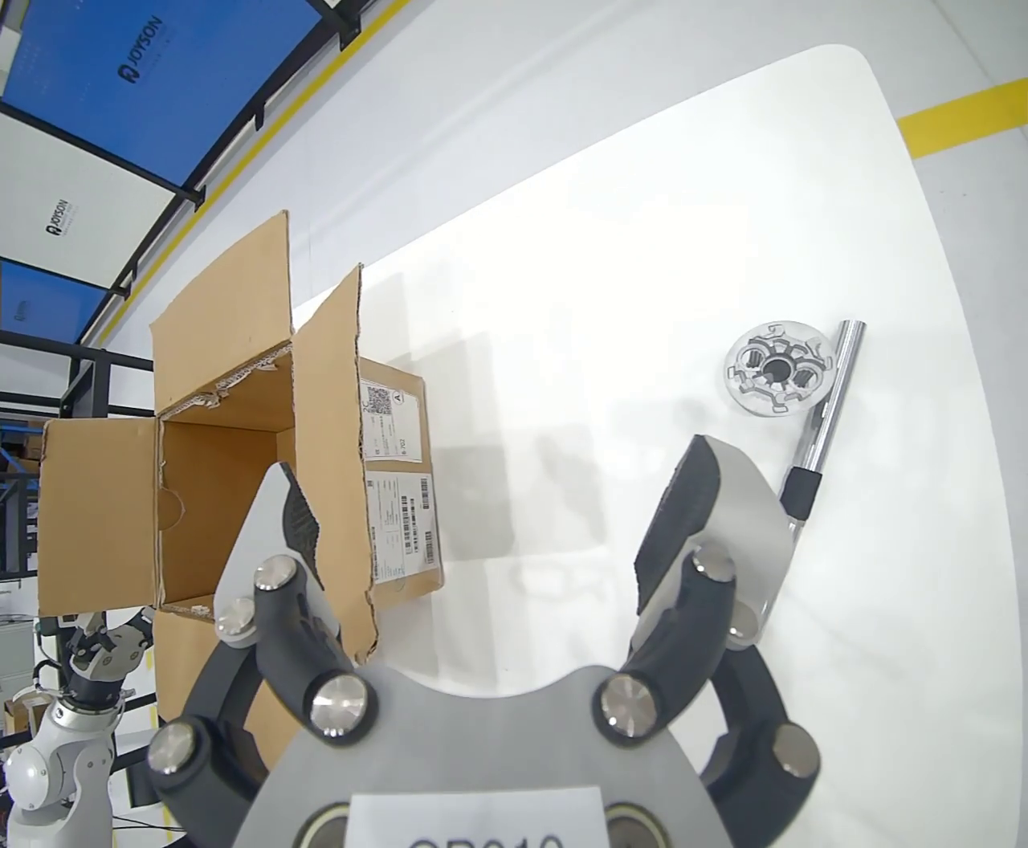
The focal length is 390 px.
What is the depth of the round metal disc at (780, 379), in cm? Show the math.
True size ≈ 5.8 cm
Opposite edges: (780, 322), (780, 416)
Apparent size = 416 − 322 = 94 px
Distance = focal length × true size ÷ apparent size = 390 × 5.8 ÷ 94 = 24.1 cm
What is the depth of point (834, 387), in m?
0.255
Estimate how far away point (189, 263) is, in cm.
233.4
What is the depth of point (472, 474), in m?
0.407
